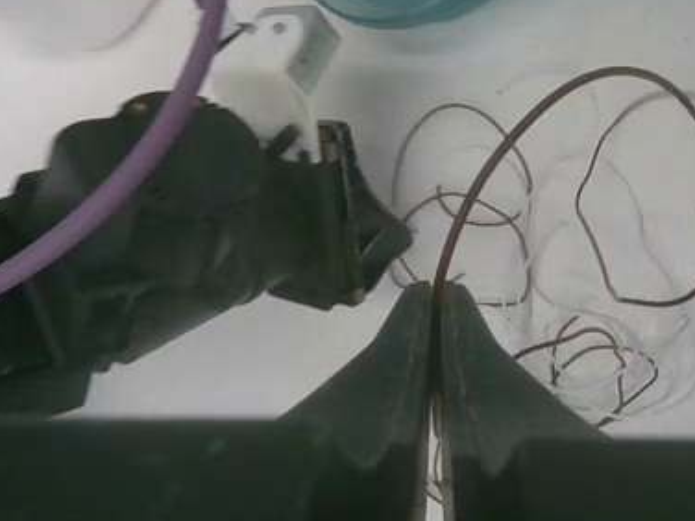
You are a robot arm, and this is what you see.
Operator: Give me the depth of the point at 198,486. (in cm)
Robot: About 3.4 cm
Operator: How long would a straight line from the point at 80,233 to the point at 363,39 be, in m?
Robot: About 0.324 m
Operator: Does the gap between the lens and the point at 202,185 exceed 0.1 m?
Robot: Yes
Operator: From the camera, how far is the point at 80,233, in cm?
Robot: About 23.9 cm
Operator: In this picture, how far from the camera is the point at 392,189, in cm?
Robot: About 48.5 cm
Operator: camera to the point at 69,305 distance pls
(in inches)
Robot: About 10.7 in
